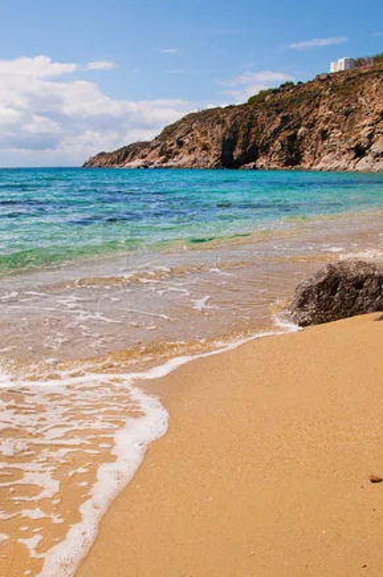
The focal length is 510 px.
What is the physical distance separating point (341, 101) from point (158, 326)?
3181 inches

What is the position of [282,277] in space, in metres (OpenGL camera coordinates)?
(1.70, 0.19, -9.50)

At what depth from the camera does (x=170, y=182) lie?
173ft

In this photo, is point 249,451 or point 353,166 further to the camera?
point 353,166

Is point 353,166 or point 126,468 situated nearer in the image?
point 126,468

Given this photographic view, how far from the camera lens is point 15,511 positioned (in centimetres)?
301

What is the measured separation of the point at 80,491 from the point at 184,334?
335cm

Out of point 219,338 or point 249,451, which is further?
point 219,338

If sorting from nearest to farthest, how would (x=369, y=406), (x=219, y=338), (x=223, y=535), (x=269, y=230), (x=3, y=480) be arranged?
(x=223, y=535) < (x=3, y=480) < (x=369, y=406) < (x=219, y=338) < (x=269, y=230)

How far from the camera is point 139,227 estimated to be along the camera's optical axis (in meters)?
18.2

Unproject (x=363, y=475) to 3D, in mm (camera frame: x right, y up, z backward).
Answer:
(1049, -1137, -3025)

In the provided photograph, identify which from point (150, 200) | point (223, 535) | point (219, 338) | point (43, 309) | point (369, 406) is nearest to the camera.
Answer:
point (223, 535)

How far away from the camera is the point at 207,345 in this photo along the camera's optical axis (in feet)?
19.6

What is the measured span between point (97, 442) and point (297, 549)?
181cm

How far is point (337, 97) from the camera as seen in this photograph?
3156 inches

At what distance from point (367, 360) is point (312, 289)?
78.3 inches

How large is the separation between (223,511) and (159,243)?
39.8 feet

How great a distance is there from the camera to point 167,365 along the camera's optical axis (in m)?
5.37

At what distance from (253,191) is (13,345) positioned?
108ft

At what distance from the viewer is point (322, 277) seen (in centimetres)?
673

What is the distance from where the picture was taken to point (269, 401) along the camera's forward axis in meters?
4.21

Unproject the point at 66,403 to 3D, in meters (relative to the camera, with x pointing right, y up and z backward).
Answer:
(-1.09, -1.01, -4.46)

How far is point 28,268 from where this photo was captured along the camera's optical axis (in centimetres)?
1108
